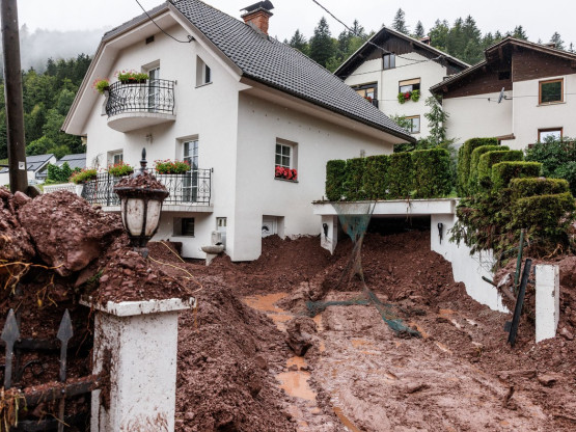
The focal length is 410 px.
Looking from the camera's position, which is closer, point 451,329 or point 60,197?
point 60,197

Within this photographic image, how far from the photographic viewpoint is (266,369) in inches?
183

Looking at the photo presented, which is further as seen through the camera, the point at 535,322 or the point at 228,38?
the point at 228,38

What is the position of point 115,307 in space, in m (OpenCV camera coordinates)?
(-0.75, 0.40, 1.75)

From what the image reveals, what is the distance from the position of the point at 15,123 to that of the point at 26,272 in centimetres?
447

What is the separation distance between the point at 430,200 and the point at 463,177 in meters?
1.05

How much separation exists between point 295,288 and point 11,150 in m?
6.39

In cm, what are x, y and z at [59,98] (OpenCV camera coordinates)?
(-3139, -1618, 5521)

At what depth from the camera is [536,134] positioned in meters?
20.7

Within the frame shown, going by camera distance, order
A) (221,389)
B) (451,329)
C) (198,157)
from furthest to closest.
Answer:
1. (198,157)
2. (451,329)
3. (221,389)

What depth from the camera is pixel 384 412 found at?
3.79m

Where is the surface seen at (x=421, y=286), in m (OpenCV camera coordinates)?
(2.93, 1.54, 9.10)

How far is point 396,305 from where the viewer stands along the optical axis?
818 centimetres

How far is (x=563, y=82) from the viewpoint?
2036 cm

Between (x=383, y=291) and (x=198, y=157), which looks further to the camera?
(x=198, y=157)

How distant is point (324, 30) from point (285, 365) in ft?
172

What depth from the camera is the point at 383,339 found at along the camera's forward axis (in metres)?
6.26

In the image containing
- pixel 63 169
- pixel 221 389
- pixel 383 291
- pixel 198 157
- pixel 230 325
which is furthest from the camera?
pixel 63 169

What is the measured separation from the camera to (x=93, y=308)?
6.20 feet

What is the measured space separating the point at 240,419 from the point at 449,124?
2481 cm

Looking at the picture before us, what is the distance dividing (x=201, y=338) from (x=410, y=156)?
8402mm

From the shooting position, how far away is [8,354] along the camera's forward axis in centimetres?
156

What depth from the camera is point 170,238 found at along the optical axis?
12377mm
